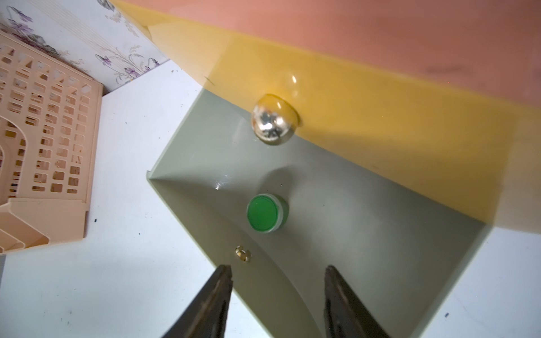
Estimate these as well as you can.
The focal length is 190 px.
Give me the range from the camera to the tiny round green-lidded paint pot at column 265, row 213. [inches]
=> The camera is 7 inches from the tiny round green-lidded paint pot at column 265, row 213.
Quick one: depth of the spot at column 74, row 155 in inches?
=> It's 14 inches away.
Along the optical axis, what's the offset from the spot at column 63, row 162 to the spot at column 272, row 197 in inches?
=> Estimated -7 inches.
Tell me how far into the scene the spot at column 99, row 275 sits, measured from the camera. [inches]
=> About 12 inches from the camera.
